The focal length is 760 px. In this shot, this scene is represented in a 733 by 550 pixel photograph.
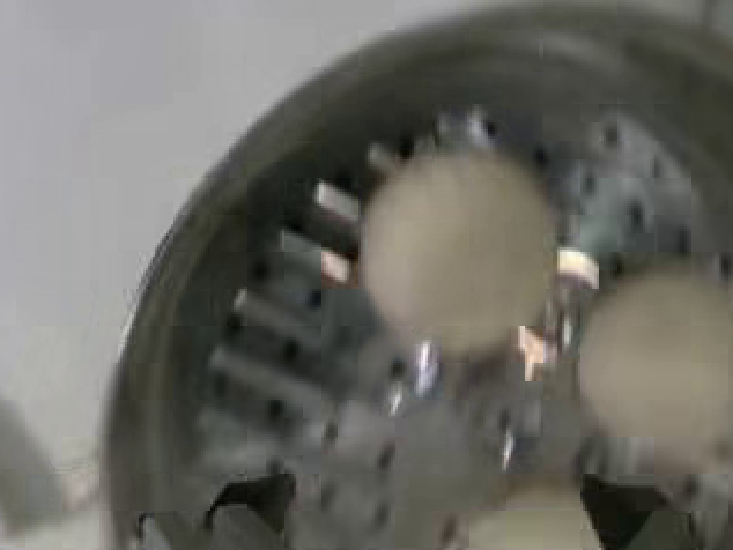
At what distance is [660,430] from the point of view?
0.289 metres

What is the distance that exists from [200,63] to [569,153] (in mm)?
226

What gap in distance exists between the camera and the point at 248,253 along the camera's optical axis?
0.935ft

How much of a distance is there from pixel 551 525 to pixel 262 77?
0.939 feet

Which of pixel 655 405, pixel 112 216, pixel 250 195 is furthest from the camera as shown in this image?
pixel 112 216

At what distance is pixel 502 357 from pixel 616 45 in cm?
12.6

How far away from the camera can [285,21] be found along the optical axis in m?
0.436

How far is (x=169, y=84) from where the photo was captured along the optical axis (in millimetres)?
428

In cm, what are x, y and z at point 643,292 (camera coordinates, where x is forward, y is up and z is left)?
(29.5, -0.7, -11.0)

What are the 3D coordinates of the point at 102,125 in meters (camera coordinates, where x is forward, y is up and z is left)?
(0.423, 0.081, 0.143)

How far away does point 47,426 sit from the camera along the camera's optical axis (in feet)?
1.399

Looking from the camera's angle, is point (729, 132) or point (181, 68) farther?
point (181, 68)

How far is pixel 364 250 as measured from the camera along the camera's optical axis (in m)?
0.283

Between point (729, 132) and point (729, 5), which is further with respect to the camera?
point (729, 5)

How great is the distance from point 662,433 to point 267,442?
155mm

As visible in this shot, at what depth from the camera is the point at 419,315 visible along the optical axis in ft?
0.898

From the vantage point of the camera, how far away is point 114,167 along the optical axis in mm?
425

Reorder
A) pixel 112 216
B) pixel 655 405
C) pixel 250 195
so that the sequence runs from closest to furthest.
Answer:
pixel 250 195, pixel 655 405, pixel 112 216

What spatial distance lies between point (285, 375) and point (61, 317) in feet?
0.621

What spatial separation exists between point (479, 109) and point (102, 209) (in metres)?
0.231

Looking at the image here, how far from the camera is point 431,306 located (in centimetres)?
27.2

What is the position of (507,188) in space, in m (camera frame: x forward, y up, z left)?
(0.270, 0.031, -0.051)
